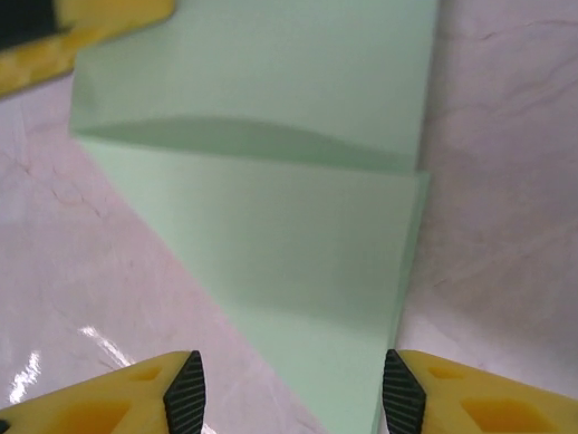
depth order the surface at x=297, y=378 vs the surface at x=89, y=221 - farther: the surface at x=89, y=221
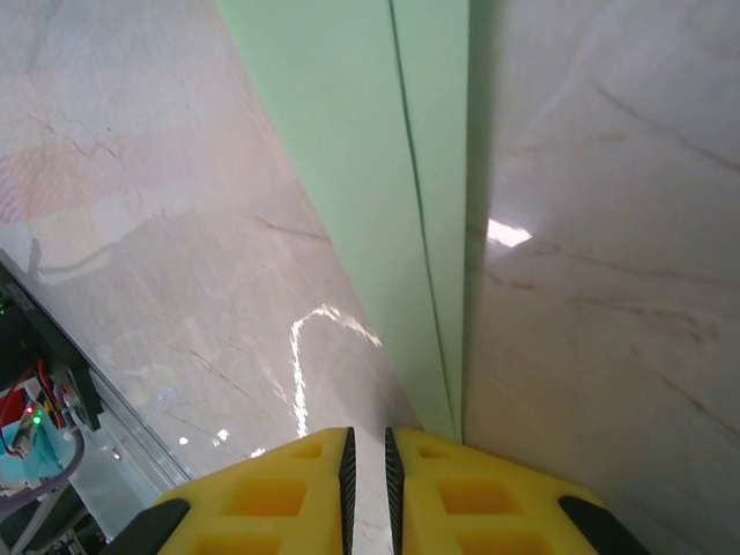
depth order the surface at x=29, y=413 vs the surface at x=466, y=251 - farther: the surface at x=29, y=413
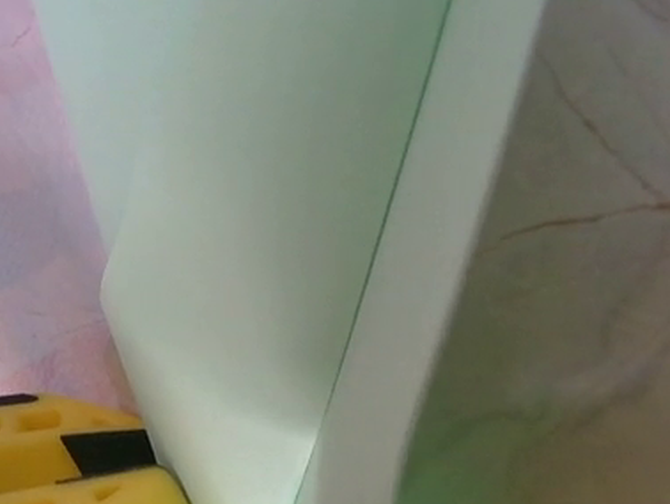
depth order the surface at x=514, y=196 vs the surface at x=234, y=350 - farther: the surface at x=234, y=350
